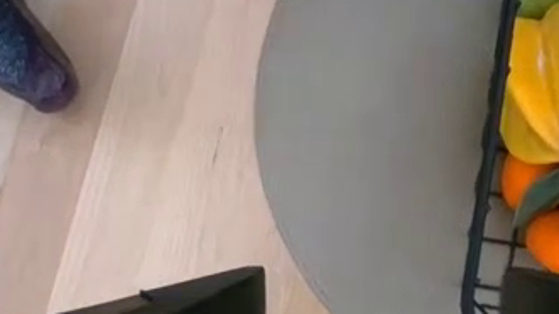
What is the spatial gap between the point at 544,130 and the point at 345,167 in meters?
0.12

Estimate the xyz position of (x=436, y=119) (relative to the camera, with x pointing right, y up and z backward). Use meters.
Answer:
(0.099, 0.024, -0.340)

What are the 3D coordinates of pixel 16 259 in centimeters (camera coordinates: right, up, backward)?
(-15.6, -6.2, -33.8)

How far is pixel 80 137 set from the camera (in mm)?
350

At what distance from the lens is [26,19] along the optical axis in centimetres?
33.4

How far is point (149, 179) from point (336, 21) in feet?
0.51

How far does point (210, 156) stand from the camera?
34.4cm

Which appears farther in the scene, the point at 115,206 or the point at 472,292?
the point at 115,206

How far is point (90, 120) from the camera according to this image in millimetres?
352

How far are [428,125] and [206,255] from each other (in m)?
0.16

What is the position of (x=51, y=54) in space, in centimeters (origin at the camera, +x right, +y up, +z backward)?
(-12.7, 5.6, -32.6)

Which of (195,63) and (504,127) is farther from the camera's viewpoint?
(195,63)

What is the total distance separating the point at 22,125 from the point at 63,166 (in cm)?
3.6

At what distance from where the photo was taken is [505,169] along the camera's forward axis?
310 mm

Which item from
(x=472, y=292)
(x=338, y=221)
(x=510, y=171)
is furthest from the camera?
(x=338, y=221)

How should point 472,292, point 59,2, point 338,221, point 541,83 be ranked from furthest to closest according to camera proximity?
1. point 59,2
2. point 338,221
3. point 541,83
4. point 472,292

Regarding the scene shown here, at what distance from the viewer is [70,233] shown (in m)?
0.34

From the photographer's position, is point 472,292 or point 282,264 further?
point 282,264

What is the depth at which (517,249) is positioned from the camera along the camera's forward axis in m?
0.32

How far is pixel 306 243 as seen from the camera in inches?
13.00

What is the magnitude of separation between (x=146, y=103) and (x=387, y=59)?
15.3cm

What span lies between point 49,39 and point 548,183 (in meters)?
0.30

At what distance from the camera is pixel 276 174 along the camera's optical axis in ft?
1.11
